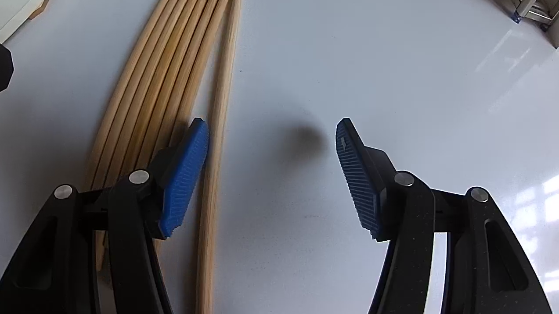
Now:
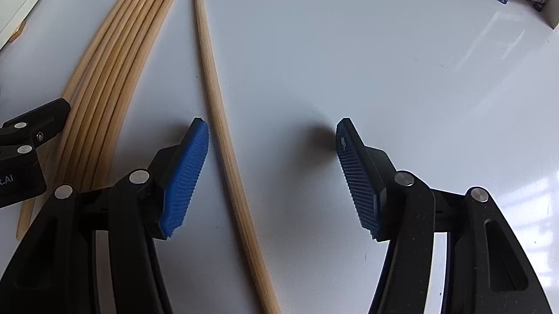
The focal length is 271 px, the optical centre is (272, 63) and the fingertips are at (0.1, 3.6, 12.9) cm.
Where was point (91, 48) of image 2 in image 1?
[142, 31]
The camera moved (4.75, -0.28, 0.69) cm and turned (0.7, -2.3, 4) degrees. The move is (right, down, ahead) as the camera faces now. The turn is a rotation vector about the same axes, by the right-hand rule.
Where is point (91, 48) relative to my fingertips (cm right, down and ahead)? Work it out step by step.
In image 1: (142, 31)
Lens distortion: too large to triangulate
Estimated depth ~ 15.8 cm
Right of the camera ~ -12.6 cm
Down from the camera ~ -1.1 cm
Offset = (right, down, depth) - fingertips = (-12.6, -1.1, 15.8) - (0.1, 3.6, 12.9) = (-12.7, -4.7, 2.9) cm
Would closing now pinch that exact spot? no
